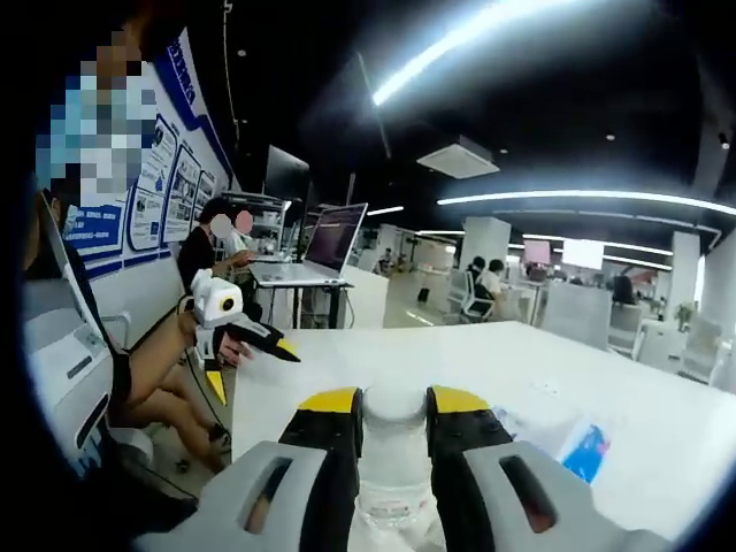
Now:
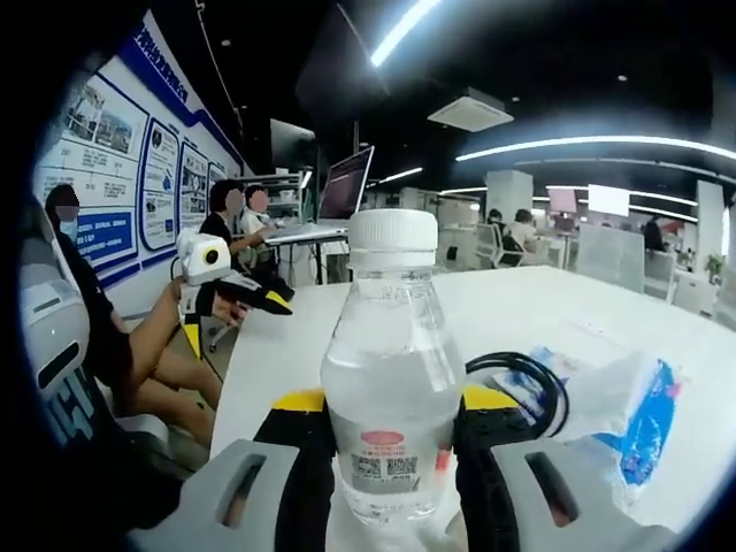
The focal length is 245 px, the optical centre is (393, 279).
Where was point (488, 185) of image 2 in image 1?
[465, 230]
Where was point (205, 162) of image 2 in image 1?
[197, 169]
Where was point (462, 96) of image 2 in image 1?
[453, 143]
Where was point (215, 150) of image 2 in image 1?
[209, 158]
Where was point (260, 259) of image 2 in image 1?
[238, 279]
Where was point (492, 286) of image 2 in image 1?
[464, 342]
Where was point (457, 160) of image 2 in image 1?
[438, 203]
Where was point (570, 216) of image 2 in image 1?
[544, 267]
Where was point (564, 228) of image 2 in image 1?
[536, 278]
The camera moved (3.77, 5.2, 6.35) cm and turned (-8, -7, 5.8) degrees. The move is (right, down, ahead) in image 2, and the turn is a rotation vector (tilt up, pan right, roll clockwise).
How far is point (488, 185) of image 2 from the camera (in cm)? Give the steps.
In image 1: (465, 230)
Lens distortion: too large to triangulate
Depth ≈ 449.2 cm
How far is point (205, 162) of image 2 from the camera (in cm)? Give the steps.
In image 1: (197, 169)
Lens distortion: too large to triangulate
Depth ≈ 223.3 cm
